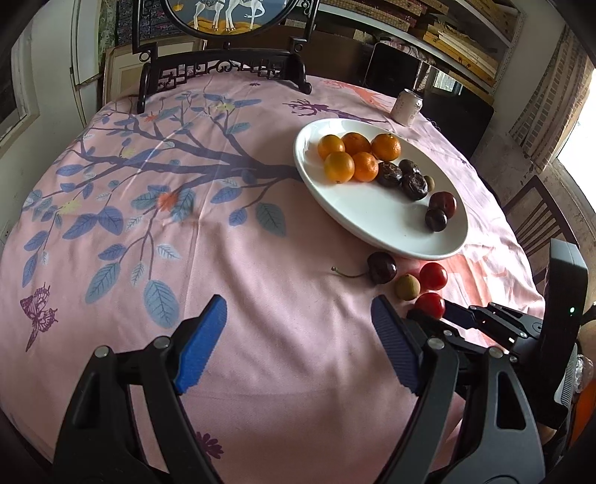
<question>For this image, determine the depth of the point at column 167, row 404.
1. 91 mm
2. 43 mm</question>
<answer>2</answer>
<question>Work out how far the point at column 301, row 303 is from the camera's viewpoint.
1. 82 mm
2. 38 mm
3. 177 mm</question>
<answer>3</answer>
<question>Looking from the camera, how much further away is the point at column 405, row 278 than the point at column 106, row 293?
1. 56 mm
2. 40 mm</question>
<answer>1</answer>
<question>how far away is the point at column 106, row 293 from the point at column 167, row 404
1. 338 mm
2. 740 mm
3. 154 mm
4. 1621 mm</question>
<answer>3</answer>
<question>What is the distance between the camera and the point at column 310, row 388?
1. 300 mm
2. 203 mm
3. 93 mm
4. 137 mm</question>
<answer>4</answer>
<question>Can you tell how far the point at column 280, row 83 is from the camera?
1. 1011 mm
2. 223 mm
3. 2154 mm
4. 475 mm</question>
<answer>4</answer>
